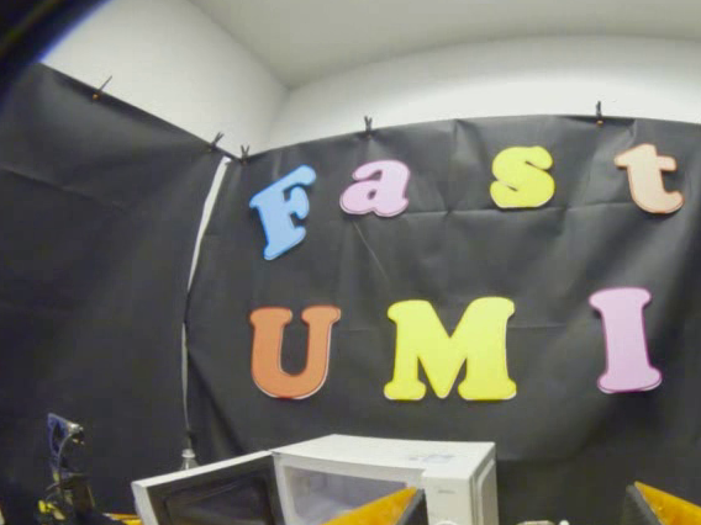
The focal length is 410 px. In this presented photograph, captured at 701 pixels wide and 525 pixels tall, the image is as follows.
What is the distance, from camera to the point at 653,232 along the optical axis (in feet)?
2.761

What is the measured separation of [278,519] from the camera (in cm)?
63.7

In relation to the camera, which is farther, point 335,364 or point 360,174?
point 360,174

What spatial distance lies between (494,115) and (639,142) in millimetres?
506

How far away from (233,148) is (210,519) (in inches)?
59.50

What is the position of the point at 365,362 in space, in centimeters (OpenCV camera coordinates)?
(3.6, 30.8, 106.2)

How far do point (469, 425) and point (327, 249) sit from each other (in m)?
0.724

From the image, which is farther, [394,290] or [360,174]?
[360,174]

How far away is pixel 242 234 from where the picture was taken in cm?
141.4

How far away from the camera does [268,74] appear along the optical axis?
2.389 meters

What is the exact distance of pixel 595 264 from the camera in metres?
0.885

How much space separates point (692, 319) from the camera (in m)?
0.708

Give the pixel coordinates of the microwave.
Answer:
(388, 481)

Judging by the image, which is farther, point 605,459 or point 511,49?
point 511,49

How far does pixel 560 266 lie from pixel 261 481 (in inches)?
36.30

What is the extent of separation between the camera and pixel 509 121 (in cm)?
118.0

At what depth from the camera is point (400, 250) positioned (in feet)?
3.792

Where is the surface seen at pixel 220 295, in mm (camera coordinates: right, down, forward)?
(-464, 103, 1336)
